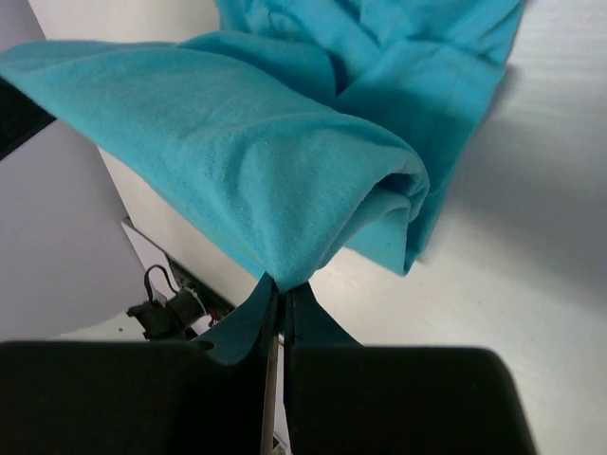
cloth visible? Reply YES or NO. YES
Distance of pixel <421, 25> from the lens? 17.8 centimetres
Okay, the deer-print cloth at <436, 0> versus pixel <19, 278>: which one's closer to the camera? Not in view
